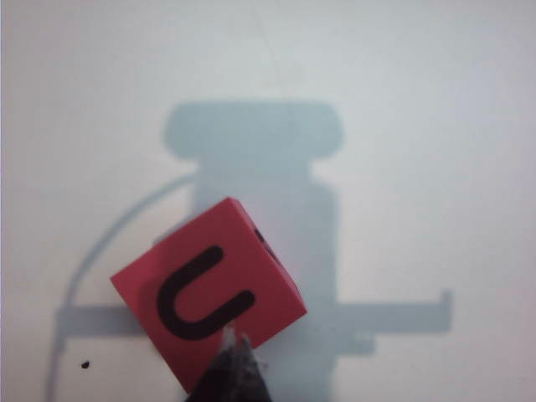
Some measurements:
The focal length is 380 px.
| fingertips to the red block | 0.043m |
